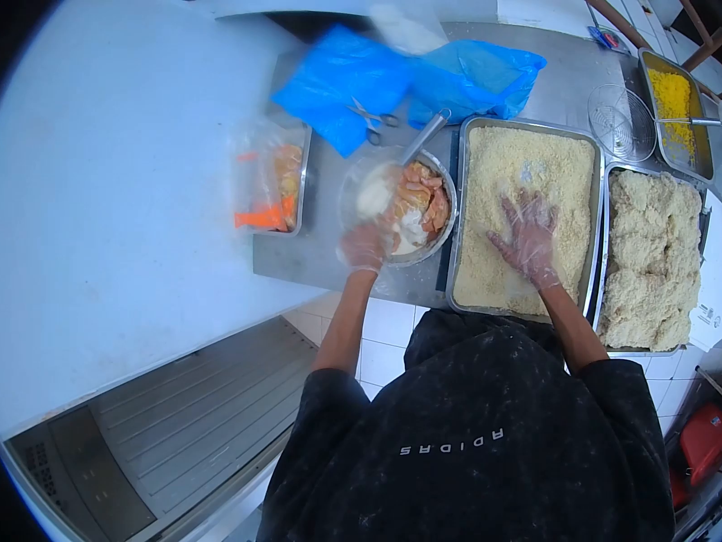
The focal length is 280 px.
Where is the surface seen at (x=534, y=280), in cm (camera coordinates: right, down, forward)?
(29.6, 1.5, 40.7)

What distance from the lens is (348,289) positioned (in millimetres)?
456

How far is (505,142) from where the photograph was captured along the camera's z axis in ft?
1.453

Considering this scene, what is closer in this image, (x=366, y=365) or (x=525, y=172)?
(x=525, y=172)

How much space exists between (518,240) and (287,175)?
55.3 centimetres

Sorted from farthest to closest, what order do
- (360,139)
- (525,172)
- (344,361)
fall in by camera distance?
1. (360,139)
2. (525,172)
3. (344,361)

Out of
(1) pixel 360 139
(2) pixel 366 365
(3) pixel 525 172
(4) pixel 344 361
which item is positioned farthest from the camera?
(2) pixel 366 365

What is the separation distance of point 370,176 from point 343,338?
33.3cm

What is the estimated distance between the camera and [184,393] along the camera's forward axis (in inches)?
38.32

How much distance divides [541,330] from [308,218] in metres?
0.588

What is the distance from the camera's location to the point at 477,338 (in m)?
0.345

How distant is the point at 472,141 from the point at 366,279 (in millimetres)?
346

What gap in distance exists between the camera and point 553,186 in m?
0.412

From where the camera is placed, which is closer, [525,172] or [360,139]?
[525,172]

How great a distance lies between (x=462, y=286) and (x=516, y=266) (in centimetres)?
12.3

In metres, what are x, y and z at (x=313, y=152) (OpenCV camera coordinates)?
(-0.130, -0.309, 0.673)

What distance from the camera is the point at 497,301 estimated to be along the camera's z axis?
502 millimetres

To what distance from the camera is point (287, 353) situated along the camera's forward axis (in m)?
1.560

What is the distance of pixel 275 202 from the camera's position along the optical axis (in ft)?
2.107

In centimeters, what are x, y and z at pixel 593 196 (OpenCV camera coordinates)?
(43.7, -14.7, 37.4)

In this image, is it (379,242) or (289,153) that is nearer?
(379,242)

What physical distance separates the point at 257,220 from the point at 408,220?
396 mm

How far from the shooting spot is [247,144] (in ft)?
2.035
